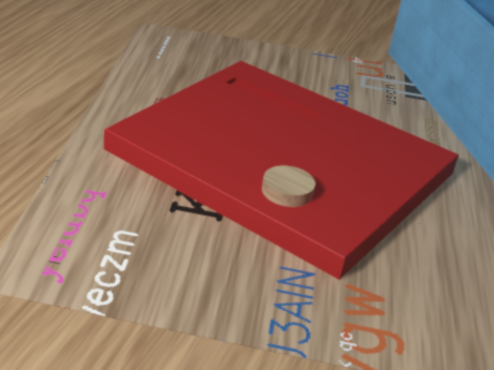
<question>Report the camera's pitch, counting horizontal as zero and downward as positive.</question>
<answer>34 degrees</answer>
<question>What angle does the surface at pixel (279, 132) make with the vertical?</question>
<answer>90 degrees</answer>
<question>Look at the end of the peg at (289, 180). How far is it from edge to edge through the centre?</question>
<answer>2.7 cm</answer>
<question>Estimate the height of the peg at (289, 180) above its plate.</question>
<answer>0.7 cm</answer>
